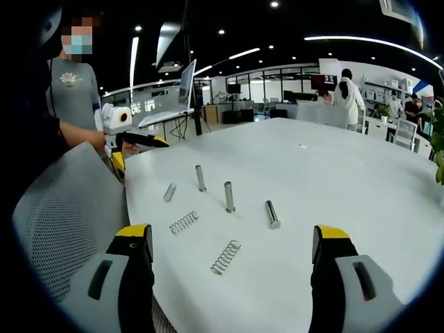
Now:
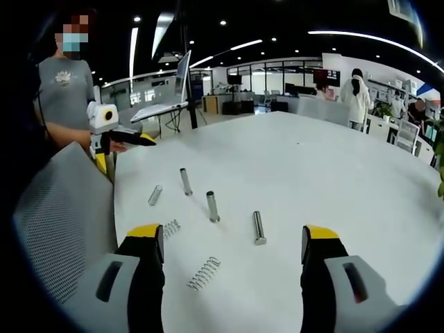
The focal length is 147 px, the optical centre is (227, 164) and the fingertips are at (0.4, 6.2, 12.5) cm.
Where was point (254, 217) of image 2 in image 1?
[267, 205]
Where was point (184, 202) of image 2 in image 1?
[199, 197]
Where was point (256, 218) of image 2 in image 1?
[268, 206]
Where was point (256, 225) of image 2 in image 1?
[269, 212]
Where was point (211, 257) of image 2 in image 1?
[232, 241]
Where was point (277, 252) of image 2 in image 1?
[290, 234]
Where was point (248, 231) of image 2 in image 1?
[263, 217]
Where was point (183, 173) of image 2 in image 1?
[198, 170]
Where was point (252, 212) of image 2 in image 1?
[265, 202]
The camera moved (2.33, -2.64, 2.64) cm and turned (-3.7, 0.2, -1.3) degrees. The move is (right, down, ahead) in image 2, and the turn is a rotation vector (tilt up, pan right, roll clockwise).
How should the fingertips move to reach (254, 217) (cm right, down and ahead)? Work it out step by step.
Match in image 1: (267, 205)
Lens distortion: small
With the camera's turn undone = (267, 205) rotated by (3.7, -0.2, 1.3) degrees = (265, 196)
Disparity in y = 196 − 217 = -21 px
Pixels from centre = 196 − 164 = 32 px
Depth = (focal length × move down − pixels from centre × move ahead) / disparity = (147 × (-2.64) − 32 × 2.64) / (-21) = (-388.08 − 84.48) / (-21) = -472.56 / (-21) = 22.5 cm
Right of the camera ≈ 4.3 cm
Down from the camera ≈ 8.5 cm
From the fingertips = (right, down, depth) − fingertips = (4.3, 8.5, 22.5) − (0.4, 6.2, 12.5) = (3.9, 2.3, 10.0) cm
Is that point where the fingertips would close? no
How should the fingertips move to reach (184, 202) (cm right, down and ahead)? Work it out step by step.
Match in image 1: (199, 197)
Lens distortion: too large to triangulate
Depth ≈ 26.5 cm
Right of the camera ≈ -8.3 cm
Down from the camera ≈ 7.3 cm
From the fingertips = (right, down, depth) − fingertips = (-8.3, 7.3, 26.5) − (0.4, 6.2, 12.5) = (-8.7, 1.1, 14.0) cm
Is that point where the fingertips would close? no
